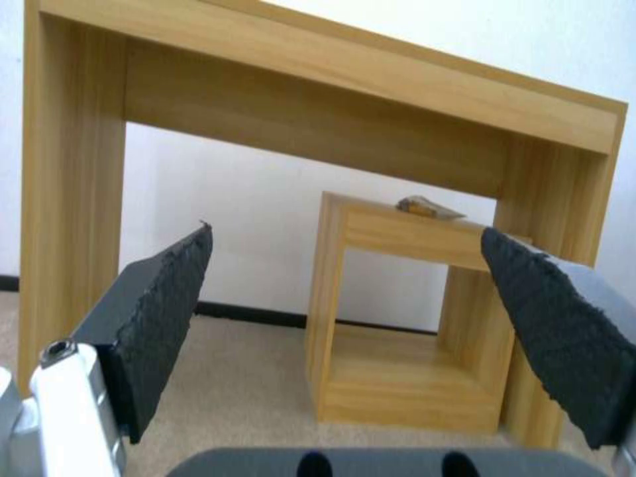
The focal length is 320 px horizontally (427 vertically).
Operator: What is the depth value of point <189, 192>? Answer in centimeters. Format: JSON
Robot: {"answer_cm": 132.4}
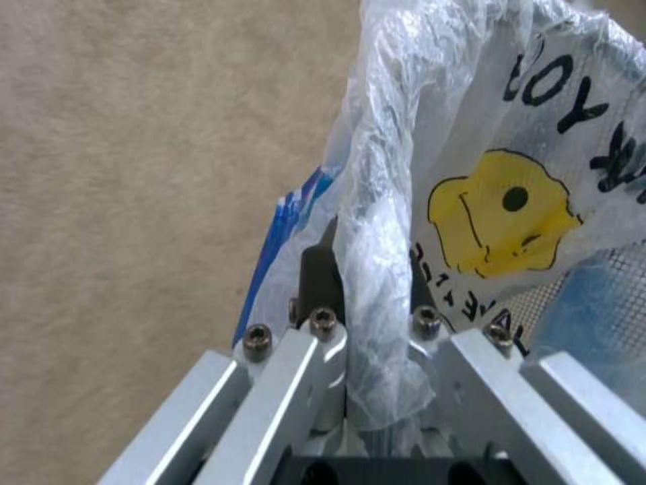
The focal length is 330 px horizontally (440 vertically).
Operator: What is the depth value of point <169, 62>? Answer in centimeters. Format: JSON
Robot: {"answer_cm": 45.8}
